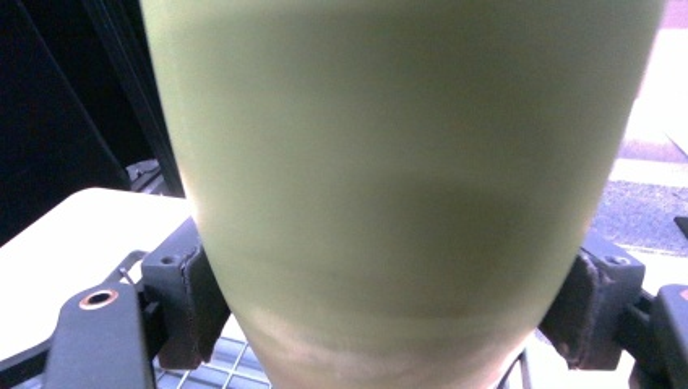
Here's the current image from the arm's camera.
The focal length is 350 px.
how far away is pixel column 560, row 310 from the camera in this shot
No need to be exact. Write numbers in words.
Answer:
three inches
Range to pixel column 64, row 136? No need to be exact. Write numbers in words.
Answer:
forty-one inches
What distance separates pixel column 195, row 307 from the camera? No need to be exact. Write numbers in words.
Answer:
three inches
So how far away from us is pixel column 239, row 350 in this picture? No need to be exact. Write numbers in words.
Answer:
eleven inches
